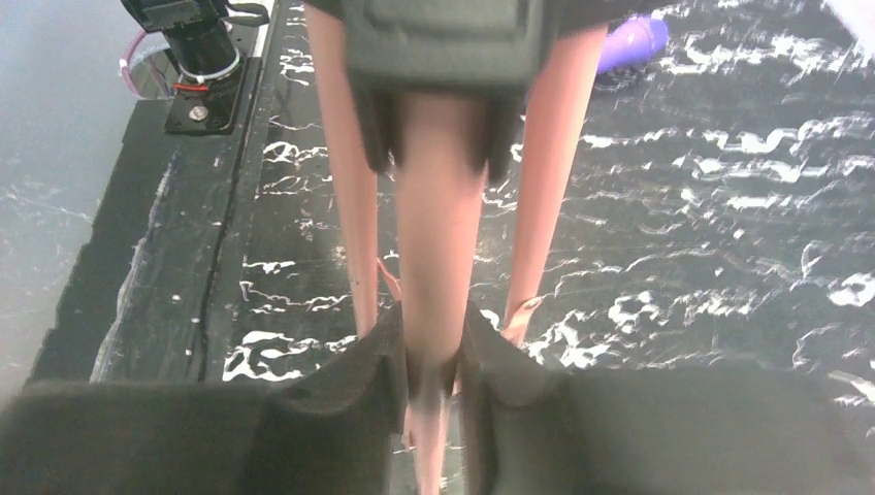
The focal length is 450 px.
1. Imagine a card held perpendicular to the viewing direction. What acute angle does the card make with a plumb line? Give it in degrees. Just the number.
60
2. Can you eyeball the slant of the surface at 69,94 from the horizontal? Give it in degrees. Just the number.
0
